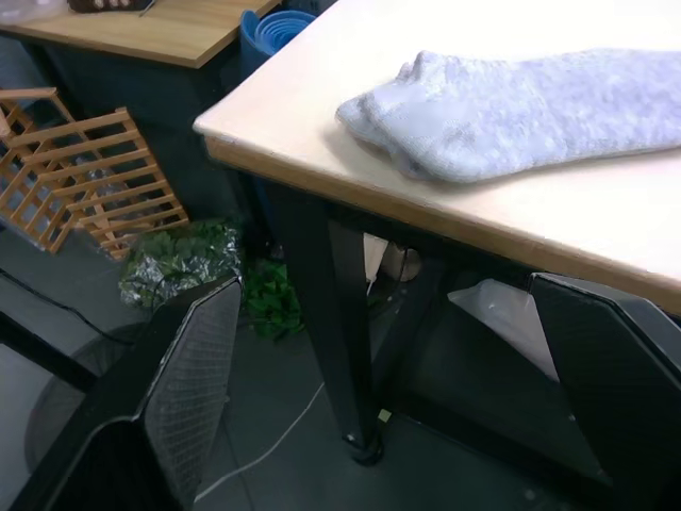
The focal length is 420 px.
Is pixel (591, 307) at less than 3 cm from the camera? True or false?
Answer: False.
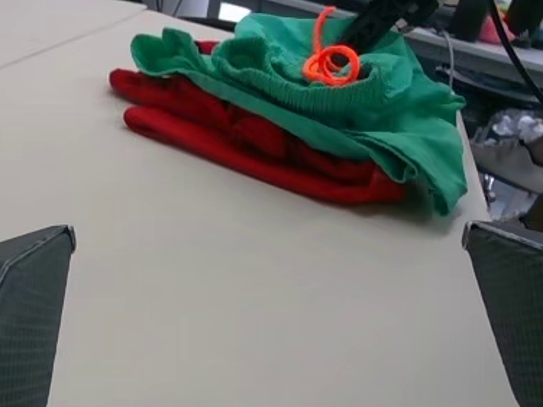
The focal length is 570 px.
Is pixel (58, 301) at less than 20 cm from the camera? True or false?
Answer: True.
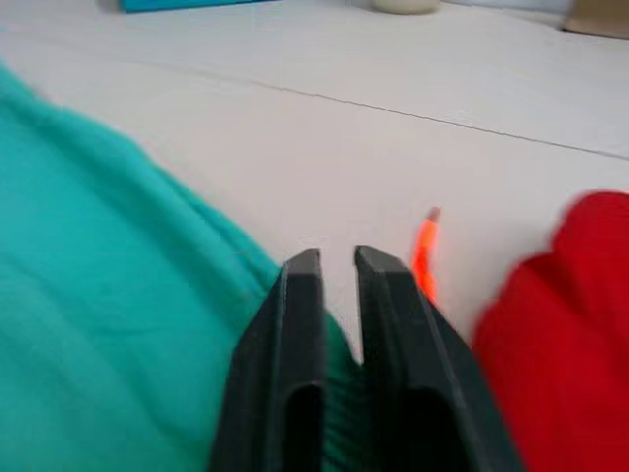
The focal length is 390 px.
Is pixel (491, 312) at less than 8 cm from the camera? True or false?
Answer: False.
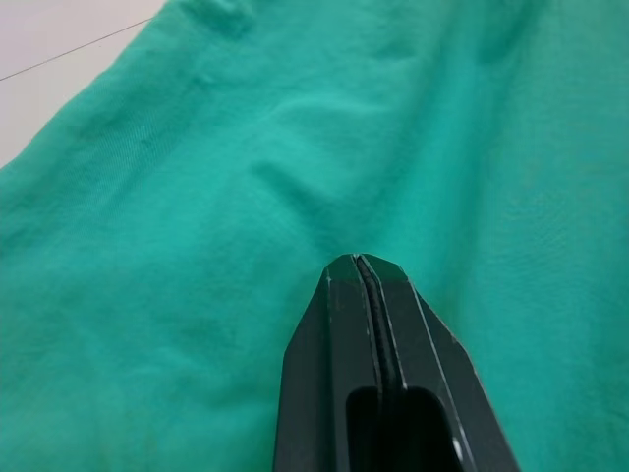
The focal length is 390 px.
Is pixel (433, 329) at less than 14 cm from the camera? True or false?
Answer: True.
